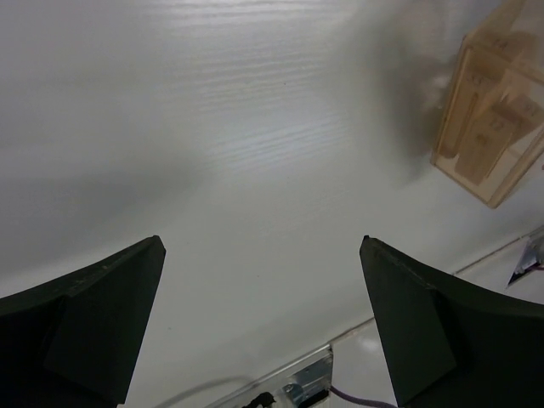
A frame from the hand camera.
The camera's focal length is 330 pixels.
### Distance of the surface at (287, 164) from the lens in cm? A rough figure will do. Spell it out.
Twenty-six centimetres.

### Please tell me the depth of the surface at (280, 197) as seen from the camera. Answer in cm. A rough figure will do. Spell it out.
Twenty-seven centimetres.

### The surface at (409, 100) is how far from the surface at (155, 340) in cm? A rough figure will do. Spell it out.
Thirty centimetres.

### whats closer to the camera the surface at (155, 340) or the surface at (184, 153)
The surface at (184, 153).

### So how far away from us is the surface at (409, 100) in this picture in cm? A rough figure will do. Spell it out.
Twenty-nine centimetres.

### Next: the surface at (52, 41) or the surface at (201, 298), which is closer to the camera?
The surface at (52, 41).

